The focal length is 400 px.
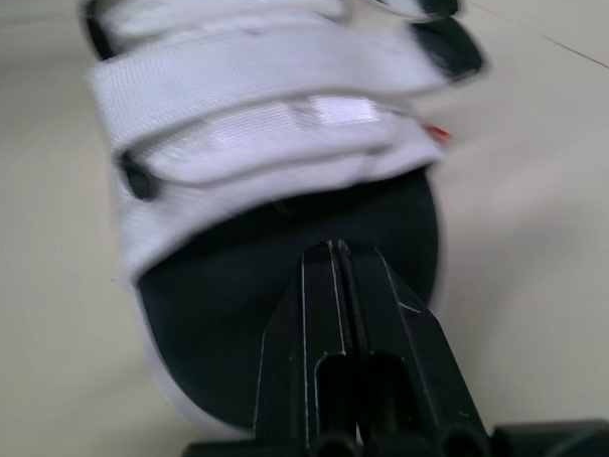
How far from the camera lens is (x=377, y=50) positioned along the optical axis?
0.357ft

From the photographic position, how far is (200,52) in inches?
3.54

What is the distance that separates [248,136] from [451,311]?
0.234 ft

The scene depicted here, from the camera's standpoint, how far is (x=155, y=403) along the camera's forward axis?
88 mm

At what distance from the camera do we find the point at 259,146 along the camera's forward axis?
0.086m

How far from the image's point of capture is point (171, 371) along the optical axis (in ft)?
0.289

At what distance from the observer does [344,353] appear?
0.060 metres

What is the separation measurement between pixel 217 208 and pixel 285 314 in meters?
0.033

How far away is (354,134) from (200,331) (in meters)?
0.058

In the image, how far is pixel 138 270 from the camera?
9.3 cm

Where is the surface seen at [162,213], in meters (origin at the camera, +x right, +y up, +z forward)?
(-0.033, 0.003, 0.091)

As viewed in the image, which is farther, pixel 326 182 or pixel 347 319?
pixel 326 182

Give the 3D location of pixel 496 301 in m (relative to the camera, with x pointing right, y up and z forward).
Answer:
(0.054, -0.020, 0.109)

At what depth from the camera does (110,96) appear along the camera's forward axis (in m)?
0.089

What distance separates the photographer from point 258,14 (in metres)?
0.102

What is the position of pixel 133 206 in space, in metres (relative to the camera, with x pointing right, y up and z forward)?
(-0.041, 0.005, 0.095)

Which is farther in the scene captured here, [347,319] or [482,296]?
[482,296]

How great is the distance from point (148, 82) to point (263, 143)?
2.9cm

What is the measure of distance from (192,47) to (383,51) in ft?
0.172

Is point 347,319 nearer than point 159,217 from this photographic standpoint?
Yes

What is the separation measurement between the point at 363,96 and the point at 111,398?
0.300 feet
